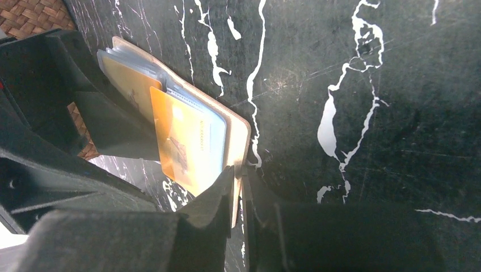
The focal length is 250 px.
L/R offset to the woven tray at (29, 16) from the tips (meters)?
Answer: Left: 0.216 meters.
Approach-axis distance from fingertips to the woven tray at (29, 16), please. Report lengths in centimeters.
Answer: About 18.8 centimeters.
